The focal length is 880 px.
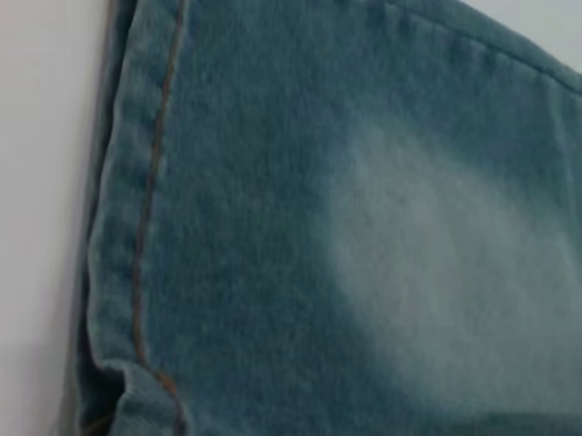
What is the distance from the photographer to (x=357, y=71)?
0.989 ft

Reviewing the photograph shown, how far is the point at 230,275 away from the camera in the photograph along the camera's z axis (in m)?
0.24

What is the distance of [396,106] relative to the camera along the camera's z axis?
31.2cm

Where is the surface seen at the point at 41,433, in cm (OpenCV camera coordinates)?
(-5.5, 4.8, 19.3)

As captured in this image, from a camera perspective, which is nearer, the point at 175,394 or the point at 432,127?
the point at 175,394

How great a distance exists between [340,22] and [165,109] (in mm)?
91

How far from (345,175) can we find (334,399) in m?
0.07

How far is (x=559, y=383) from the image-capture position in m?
0.33

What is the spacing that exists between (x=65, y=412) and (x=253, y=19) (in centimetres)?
13.5

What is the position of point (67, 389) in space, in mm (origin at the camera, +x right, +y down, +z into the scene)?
(-51, 39, 199)

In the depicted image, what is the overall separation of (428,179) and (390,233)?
1.28 inches

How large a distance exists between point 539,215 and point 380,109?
0.09m

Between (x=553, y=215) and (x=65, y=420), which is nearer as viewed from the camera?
(x=65, y=420)

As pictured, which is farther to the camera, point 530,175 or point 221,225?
point 530,175

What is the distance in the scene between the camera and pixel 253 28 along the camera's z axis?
27.1cm

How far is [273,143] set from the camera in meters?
0.26

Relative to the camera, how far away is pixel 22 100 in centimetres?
21.2

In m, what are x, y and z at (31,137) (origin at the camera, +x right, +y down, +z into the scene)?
(-0.063, -0.020, 0.211)

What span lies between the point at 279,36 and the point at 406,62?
63 mm

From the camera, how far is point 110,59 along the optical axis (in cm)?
23.4

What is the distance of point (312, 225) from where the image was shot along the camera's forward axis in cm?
26.6
